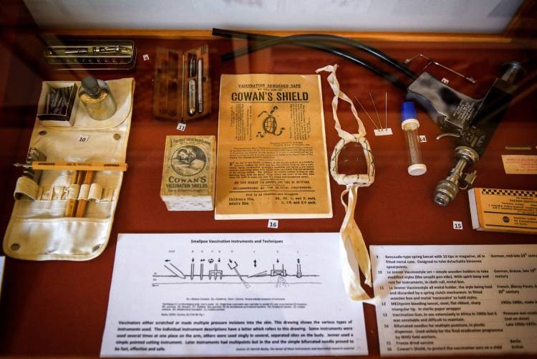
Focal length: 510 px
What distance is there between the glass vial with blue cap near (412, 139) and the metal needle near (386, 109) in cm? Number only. 4.3
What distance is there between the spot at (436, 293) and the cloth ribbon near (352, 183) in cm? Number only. 12.0
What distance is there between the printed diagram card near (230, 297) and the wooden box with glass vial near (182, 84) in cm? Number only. 22.1
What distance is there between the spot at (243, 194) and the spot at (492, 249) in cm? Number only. 23.0
